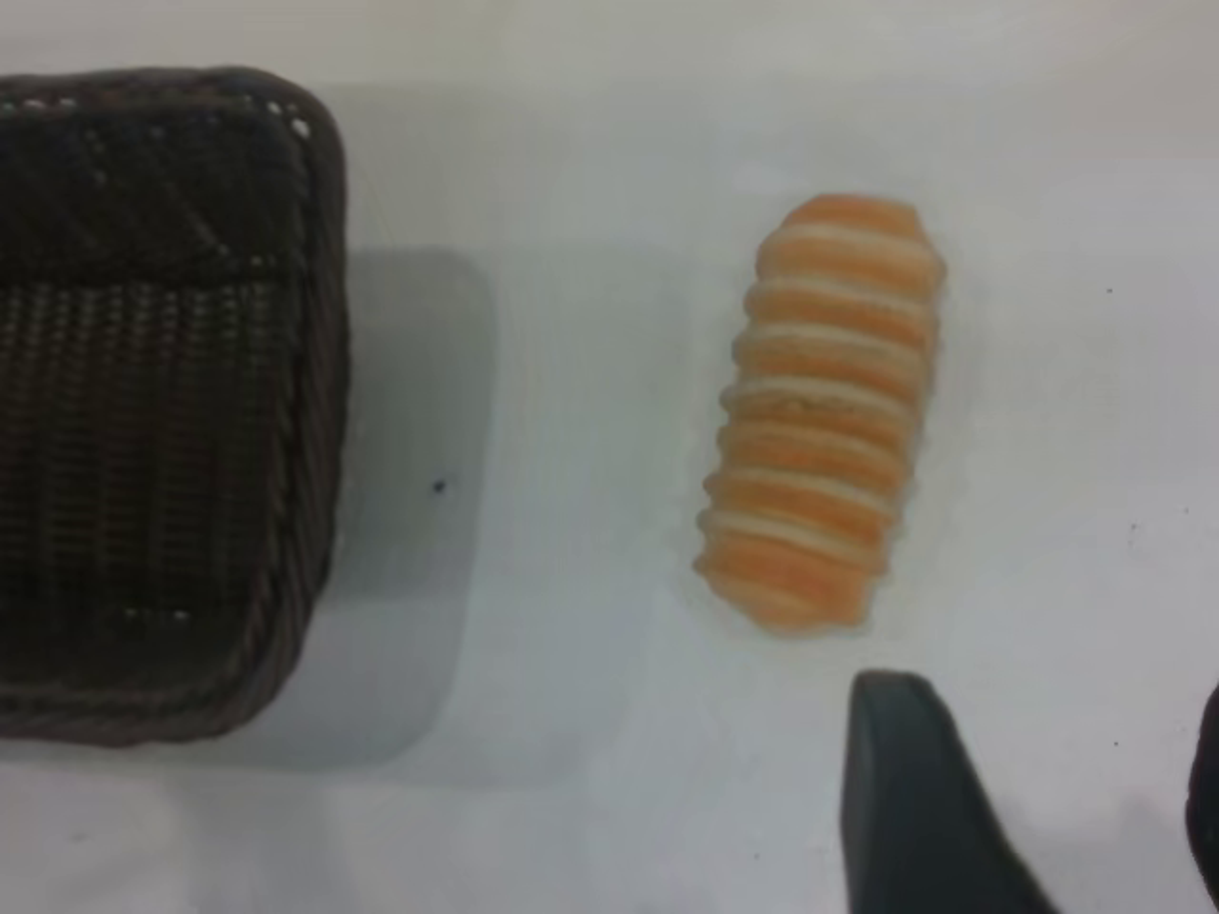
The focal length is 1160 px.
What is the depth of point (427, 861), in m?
0.39
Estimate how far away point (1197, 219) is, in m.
0.39
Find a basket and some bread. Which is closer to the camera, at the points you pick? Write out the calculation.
Basket: at (176, 366), depth ≈ 45.0 cm
Bread: at (823, 404), depth ≈ 35.6 cm
Depths: 35.6 < 45.0
Closer: bread
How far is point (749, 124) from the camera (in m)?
0.45
